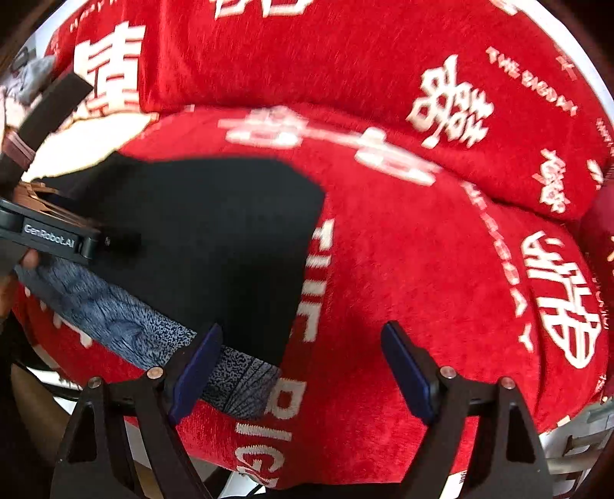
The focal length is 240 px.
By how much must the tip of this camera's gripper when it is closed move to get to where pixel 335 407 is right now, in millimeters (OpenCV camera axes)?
(20, 60, 2)

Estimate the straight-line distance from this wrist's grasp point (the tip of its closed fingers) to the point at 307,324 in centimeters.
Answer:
2.9

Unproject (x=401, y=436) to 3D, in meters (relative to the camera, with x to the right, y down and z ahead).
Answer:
(0.069, 0.124, 0.121)

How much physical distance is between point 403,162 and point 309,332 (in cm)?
28.9

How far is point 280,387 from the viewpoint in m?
0.136

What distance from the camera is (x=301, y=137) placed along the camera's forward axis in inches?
12.06

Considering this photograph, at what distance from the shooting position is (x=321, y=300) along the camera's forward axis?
0.166 metres

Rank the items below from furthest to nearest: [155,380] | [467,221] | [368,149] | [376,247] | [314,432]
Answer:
[368,149], [467,221], [376,247], [314,432], [155,380]

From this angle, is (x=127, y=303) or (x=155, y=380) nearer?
(x=155, y=380)

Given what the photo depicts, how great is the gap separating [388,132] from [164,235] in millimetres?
378

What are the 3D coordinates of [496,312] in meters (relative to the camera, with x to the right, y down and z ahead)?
(0.194, 0.053, 0.174)

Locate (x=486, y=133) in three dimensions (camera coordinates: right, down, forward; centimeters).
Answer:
(36.2, -25.0, 31.1)

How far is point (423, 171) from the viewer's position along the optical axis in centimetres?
30.4

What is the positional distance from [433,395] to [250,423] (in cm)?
11.6

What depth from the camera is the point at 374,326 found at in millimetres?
160

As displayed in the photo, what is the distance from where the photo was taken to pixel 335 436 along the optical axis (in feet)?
0.400

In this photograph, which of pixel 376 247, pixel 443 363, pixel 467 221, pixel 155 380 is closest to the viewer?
pixel 155 380

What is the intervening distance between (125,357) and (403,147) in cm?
44.7

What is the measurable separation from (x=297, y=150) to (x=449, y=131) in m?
0.306

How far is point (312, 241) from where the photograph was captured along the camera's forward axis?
0.621 feet

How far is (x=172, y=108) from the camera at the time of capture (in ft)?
1.291

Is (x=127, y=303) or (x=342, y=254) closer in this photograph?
(x=127, y=303)

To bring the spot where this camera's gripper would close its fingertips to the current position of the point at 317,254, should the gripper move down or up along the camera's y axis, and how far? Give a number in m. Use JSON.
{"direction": "up", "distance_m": 0.040}

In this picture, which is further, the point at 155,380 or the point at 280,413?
the point at 280,413

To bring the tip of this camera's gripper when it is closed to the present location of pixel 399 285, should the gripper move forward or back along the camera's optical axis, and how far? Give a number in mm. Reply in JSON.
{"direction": "forward", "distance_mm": 49}

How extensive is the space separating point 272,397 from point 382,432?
0.080m

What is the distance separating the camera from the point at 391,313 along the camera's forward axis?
0.543ft
